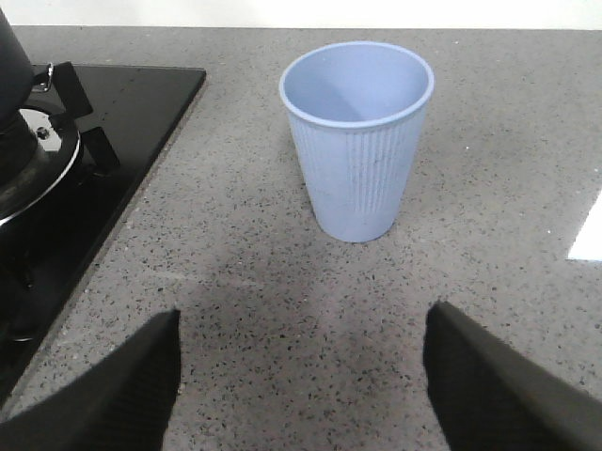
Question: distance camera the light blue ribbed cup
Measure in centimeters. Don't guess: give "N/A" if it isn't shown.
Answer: Approximately 22.9 centimeters

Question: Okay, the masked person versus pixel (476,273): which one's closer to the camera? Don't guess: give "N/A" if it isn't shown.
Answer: N/A

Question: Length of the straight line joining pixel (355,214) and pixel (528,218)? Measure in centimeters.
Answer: Approximately 12.3 centimeters

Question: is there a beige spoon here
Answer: No

